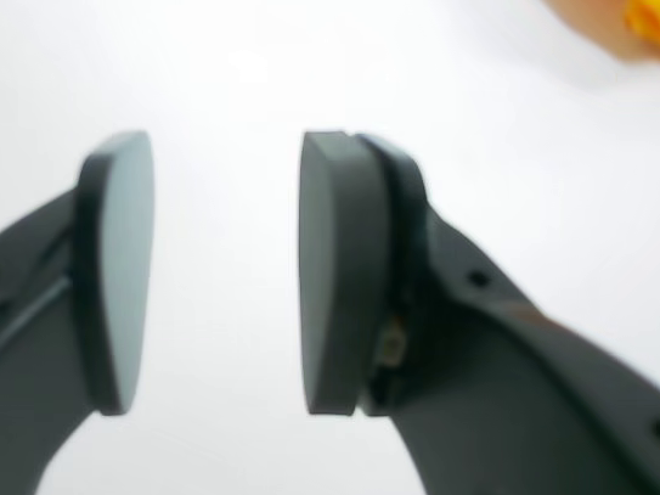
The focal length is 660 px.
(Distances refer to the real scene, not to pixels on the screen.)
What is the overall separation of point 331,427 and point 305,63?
6.00 inches

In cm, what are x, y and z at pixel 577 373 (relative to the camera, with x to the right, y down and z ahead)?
(2.5, 1.3, 7.1)

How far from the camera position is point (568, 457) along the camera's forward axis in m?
0.068

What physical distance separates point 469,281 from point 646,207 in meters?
0.167

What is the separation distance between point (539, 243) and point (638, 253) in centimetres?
2.9

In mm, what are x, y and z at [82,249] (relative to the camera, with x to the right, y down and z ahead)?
(-34, 0, 86)

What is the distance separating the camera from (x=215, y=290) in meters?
0.235

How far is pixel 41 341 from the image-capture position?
3.15 inches

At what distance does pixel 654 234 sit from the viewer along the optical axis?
22.8 cm

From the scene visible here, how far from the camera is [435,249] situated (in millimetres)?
93

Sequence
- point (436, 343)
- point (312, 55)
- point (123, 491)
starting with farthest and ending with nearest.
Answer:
1. point (312, 55)
2. point (123, 491)
3. point (436, 343)

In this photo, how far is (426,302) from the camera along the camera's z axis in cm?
8.9

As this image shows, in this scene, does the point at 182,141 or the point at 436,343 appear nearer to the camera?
the point at 436,343

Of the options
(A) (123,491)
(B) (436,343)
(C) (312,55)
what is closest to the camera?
(B) (436,343)

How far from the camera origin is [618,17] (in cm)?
27.2

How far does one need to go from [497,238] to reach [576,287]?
0.093 ft

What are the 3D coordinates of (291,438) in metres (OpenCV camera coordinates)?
(-0.013, 0.059, 0.207)

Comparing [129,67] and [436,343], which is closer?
[436,343]

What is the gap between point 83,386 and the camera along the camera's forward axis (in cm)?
9.3

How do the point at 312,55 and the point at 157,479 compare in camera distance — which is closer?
the point at 157,479

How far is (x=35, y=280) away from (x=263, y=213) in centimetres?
16.8

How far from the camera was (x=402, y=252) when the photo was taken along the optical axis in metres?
0.091

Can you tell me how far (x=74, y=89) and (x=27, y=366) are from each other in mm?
243
